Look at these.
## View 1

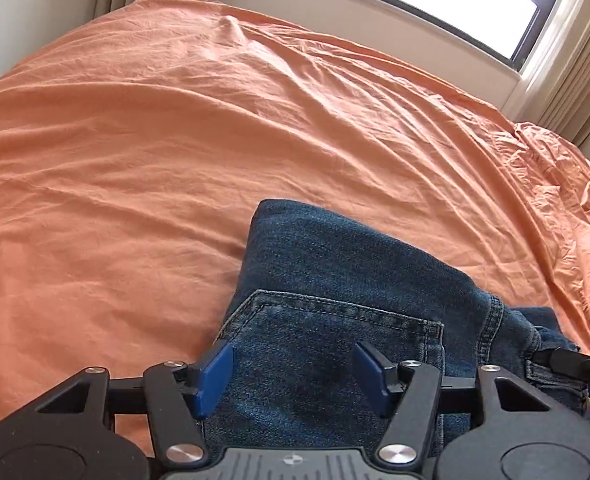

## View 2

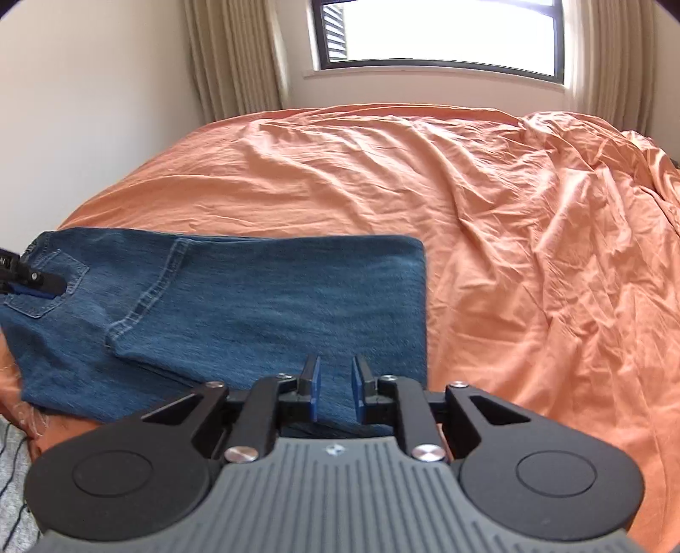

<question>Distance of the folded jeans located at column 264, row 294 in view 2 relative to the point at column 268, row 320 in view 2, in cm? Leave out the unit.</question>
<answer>3.8</answer>
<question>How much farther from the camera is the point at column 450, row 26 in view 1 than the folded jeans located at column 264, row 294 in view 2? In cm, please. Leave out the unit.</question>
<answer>115.9</answer>
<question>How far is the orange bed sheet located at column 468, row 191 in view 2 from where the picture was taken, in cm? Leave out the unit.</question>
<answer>39.4</answer>
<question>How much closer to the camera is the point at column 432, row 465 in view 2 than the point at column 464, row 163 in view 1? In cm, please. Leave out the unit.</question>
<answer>50.8</answer>
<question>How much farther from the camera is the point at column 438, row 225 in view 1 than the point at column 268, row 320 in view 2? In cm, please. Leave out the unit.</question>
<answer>15.3</answer>
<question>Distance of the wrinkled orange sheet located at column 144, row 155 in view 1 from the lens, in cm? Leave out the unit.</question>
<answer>31.4</answer>
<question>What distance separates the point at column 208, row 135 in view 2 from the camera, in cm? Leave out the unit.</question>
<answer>84.7</answer>
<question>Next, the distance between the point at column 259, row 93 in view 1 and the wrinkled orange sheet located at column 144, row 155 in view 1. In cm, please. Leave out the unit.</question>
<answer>20.0</answer>
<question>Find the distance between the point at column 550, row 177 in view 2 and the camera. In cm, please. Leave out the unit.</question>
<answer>42.9</answer>
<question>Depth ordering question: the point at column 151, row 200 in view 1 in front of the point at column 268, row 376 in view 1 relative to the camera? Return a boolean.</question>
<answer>false</answer>
